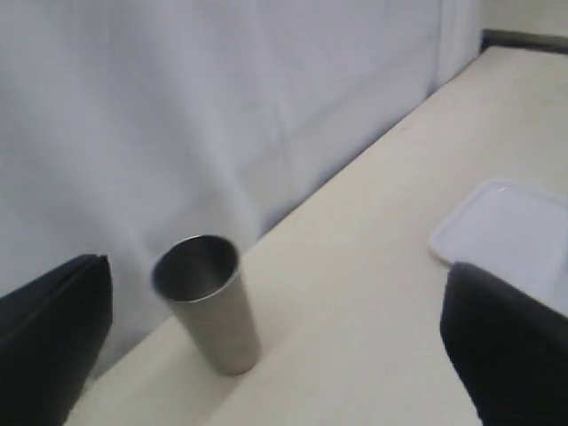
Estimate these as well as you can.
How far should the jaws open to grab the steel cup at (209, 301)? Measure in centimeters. 6.9
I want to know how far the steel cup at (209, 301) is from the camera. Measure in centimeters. 39.1
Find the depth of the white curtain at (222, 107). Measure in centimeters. 53.1
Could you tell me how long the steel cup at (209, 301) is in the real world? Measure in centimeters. 15.1
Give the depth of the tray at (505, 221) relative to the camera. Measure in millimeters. 590
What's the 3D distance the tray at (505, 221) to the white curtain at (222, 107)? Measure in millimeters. 402
